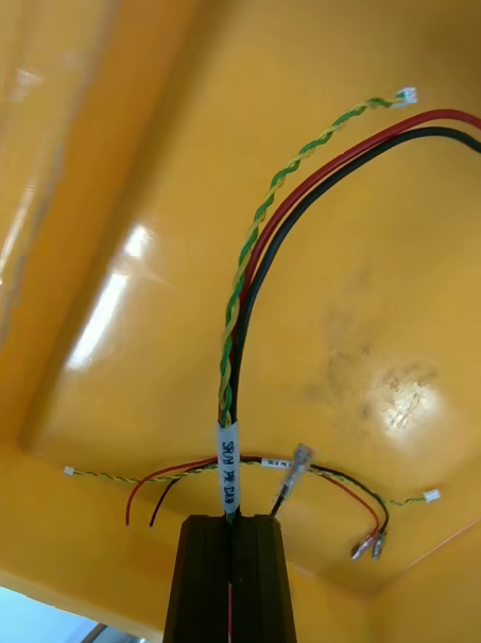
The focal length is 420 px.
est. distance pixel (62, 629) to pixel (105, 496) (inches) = 7.8
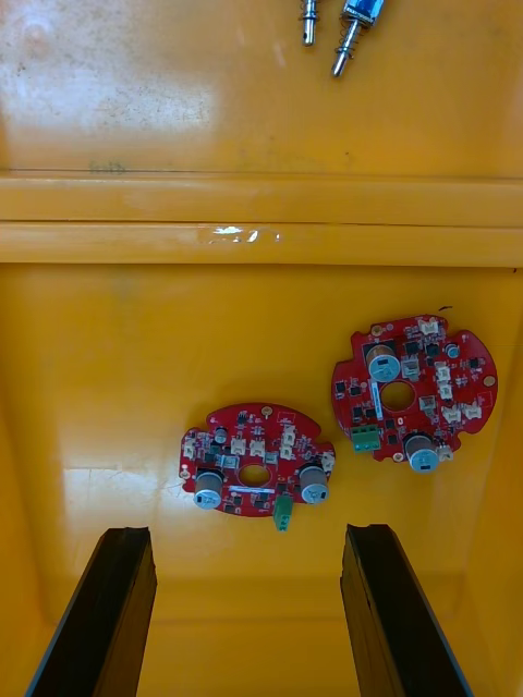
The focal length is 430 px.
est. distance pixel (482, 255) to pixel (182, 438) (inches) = 7.2
